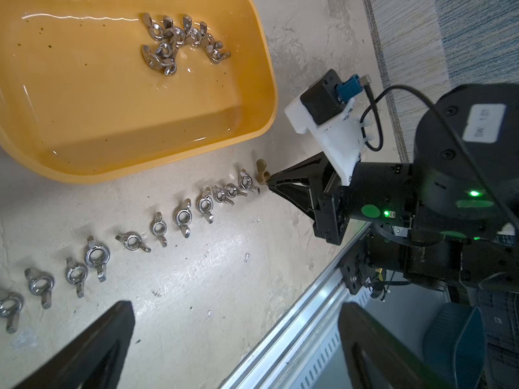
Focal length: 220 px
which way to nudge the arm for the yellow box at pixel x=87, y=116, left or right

Easy: left.

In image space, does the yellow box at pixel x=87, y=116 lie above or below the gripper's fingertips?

The yellow box at pixel x=87, y=116 appears above the gripper's fingertips in the frame.

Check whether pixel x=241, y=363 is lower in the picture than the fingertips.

Yes.

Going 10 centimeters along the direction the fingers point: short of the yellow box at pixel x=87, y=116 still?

yes

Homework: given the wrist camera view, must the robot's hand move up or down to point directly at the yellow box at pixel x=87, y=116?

Up in the wrist-cam view.

